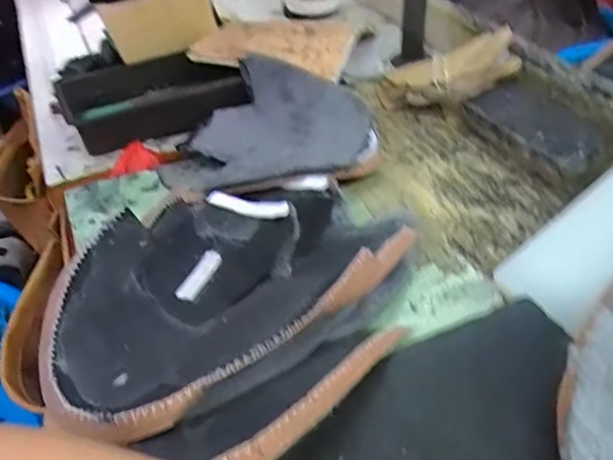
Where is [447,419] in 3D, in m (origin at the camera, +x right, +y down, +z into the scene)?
(0.087, 0.116, 0.340)

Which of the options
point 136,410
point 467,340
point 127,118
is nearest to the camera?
point 136,410

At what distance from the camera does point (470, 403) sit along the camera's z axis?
1.127ft

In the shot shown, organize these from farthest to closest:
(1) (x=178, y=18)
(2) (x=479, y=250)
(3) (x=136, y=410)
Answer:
(1) (x=178, y=18), (2) (x=479, y=250), (3) (x=136, y=410)

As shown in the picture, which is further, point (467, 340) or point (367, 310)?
point (367, 310)

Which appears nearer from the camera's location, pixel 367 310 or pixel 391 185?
pixel 367 310

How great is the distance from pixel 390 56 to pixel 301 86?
0.645 ft

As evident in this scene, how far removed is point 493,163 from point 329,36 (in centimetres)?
25.5

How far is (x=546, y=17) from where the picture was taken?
131.6 centimetres

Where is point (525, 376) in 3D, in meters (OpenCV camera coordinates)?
(0.136, 0.091, 0.344)

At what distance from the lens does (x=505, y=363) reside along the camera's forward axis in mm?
354

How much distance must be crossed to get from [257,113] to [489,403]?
42.2 centimetres

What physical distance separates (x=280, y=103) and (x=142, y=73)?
0.220 meters

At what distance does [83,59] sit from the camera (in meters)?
0.866

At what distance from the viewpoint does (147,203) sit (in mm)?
570

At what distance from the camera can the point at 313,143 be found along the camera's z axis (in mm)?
608

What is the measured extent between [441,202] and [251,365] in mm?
290

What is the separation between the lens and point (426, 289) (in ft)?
1.522

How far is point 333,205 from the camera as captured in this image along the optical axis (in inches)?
20.39

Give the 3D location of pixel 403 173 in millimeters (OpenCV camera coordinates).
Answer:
(105, -61, 597)

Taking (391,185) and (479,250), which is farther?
(391,185)

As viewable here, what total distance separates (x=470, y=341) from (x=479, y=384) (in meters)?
0.031

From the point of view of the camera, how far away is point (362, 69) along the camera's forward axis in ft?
2.533
